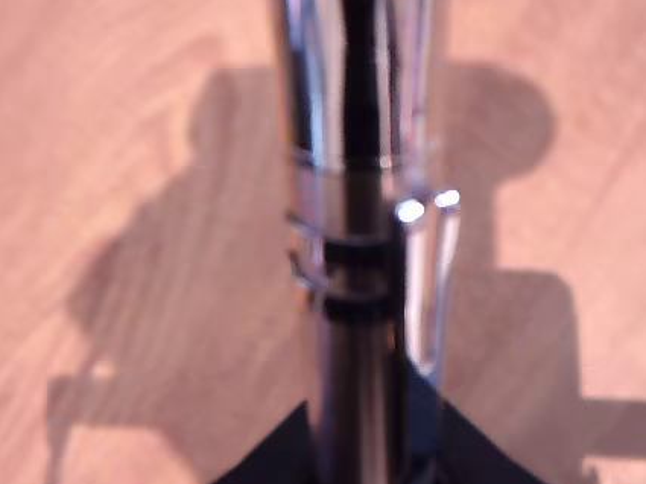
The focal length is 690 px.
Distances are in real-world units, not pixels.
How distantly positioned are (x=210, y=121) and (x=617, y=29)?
0.110 m

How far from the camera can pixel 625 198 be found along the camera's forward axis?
0.539 feet

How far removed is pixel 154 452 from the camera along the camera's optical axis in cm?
19.1

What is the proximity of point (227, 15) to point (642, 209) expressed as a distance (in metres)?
0.124

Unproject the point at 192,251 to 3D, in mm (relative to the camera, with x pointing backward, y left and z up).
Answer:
(-194, 36, -3)

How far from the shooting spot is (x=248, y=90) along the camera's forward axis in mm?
195

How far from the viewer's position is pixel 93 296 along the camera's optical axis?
0.201 m

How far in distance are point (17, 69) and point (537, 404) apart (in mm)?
180

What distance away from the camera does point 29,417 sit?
0.202 meters

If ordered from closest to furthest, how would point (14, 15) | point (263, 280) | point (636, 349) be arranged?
point (636, 349) < point (263, 280) < point (14, 15)

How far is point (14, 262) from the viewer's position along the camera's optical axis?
0.687 ft

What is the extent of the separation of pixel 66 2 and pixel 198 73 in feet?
0.167

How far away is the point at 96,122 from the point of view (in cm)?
20.7

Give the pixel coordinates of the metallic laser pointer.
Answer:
(361, 43)

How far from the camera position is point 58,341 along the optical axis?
0.202 metres

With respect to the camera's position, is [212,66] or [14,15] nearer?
[212,66]

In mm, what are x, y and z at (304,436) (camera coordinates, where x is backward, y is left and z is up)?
(-102, 3, -29)

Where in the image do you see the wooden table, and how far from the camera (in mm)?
[5, 104], 216 mm
